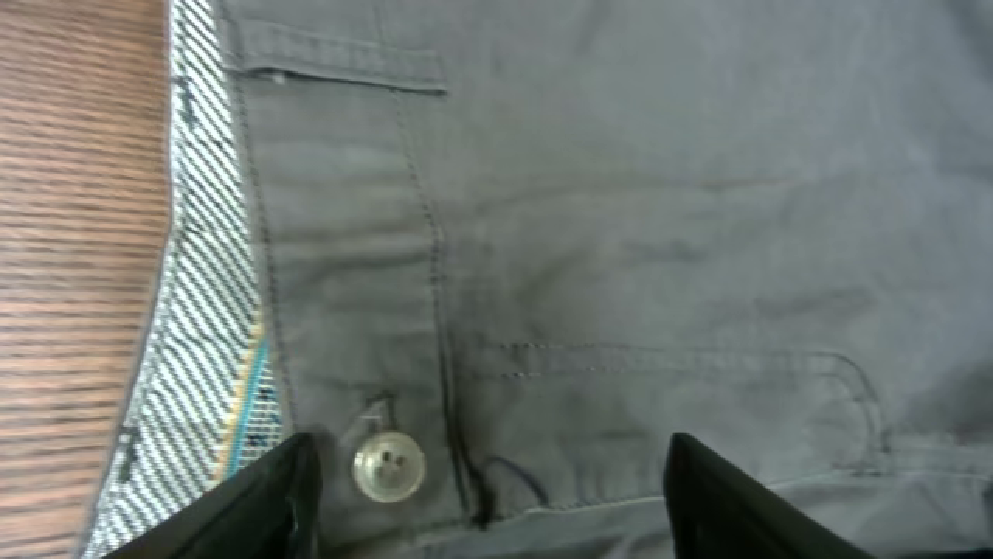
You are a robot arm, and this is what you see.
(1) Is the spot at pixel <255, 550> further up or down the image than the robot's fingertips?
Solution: In the image, the spot at pixel <255, 550> appears further down.
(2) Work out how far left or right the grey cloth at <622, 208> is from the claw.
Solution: My estimate is 4.0 centimeters right.
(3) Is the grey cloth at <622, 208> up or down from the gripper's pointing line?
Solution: The gripper should go up.
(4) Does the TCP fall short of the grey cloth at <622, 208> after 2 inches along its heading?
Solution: Yes
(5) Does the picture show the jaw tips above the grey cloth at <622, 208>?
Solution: No.
